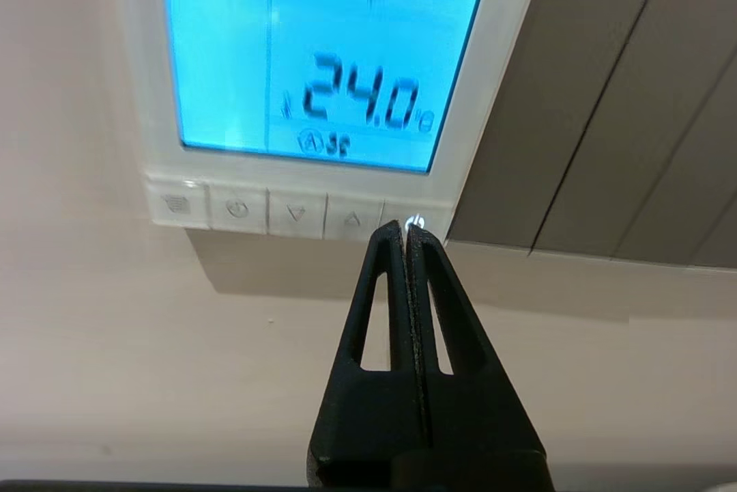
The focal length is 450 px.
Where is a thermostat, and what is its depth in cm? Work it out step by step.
Position in the image: (314, 100)
Edges: (138, 119), (486, 119)
Apparent span = 486 - 138 = 348 px
Actual span: about 8.6 cm
Distance = focal length * actual span / apparent span = 450 * 8.6 / 348 = 11.1 cm
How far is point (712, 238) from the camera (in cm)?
14.6
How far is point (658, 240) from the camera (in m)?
0.144
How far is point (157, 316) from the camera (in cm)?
17.4
